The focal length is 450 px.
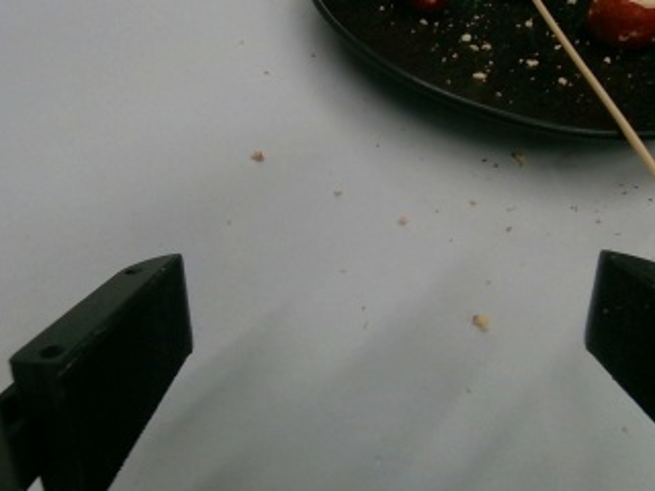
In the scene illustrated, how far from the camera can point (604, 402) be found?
0.384 feet

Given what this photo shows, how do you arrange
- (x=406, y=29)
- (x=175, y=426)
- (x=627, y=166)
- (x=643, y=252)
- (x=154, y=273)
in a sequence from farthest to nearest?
(x=406, y=29) → (x=627, y=166) → (x=643, y=252) → (x=175, y=426) → (x=154, y=273)

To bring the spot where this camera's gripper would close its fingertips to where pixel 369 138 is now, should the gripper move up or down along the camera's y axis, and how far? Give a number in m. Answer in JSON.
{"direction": "up", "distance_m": 0.048}

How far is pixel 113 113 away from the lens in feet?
0.554

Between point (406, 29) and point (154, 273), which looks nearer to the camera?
point (154, 273)

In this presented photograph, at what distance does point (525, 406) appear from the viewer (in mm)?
116

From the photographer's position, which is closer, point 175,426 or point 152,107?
point 175,426

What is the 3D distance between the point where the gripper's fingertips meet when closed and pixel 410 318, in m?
0.023

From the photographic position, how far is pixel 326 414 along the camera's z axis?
4.46 inches

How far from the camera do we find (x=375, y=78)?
0.187m

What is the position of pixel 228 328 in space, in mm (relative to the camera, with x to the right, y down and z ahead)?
(-28, 23, 125)

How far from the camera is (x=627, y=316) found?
0.263 ft

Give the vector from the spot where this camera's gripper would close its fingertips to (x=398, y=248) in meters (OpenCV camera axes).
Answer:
(0.009, -0.007, 0.028)

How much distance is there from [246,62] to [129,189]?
0.077 meters

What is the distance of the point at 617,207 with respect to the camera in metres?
0.155

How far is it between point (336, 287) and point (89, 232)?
0.079m

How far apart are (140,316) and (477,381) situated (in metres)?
0.088

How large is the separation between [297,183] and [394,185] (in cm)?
3.4

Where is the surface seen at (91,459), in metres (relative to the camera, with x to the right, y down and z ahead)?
(-0.033, 0.030, 0.062)

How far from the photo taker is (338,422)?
0.112 meters

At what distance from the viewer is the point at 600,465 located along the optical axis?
0.356 feet

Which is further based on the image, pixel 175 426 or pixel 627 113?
pixel 627 113

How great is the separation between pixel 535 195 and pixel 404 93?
6.8 cm

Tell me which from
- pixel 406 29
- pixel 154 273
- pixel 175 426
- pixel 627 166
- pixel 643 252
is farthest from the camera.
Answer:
pixel 406 29

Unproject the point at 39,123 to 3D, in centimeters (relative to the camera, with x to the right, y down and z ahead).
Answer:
(-10.5, -4.4, 16.4)

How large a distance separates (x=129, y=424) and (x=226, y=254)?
0.071m

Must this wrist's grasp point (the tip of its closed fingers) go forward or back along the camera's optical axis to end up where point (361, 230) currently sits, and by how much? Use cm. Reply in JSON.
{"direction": "forward", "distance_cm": 3.2}
